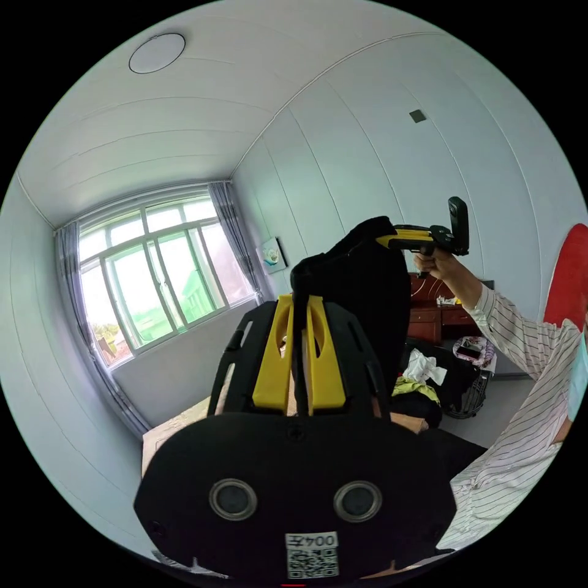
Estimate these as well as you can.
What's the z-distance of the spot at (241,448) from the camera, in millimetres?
40 millimetres from the camera.
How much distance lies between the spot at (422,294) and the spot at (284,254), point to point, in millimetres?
Somewhere around 1885 millimetres.
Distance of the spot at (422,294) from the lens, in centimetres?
Approximately 132.2 centimetres.
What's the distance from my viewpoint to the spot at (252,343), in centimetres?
8.3 centimetres from the camera.
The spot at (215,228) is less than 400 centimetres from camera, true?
yes
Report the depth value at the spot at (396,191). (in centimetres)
Maybe 120.1 centimetres.
